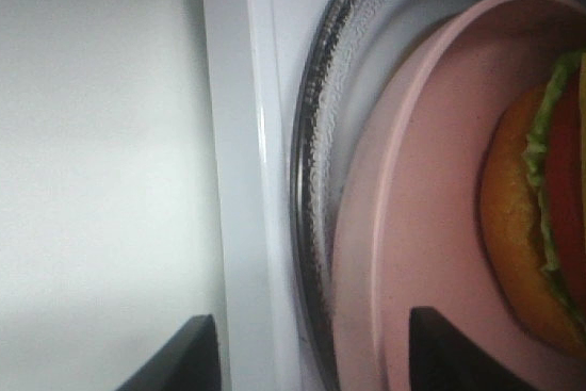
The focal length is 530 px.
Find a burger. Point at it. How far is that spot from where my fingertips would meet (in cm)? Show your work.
Where the fingertips would meet: at (308, 347), depth ≈ 12.0 cm
Burger: at (565, 201), depth ≈ 16.3 cm
Ahead = object depth - fingertip depth = 16.3 - 12.0 = 4.3 cm
Right of the fingertips ≈ 7.8 cm
Down from the fingertips ≈ -3.3 cm
Straight-line distance = sqrt(ahead^2 + right^2 + down^2) = sqrt(4.3^2 + 7.8^2 + (-3.3)^2) = 9.5 cm
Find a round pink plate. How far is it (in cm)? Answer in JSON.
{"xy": [408, 247], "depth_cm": 17.1}
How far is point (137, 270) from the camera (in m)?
0.174
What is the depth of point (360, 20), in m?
0.170
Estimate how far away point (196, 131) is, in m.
0.190
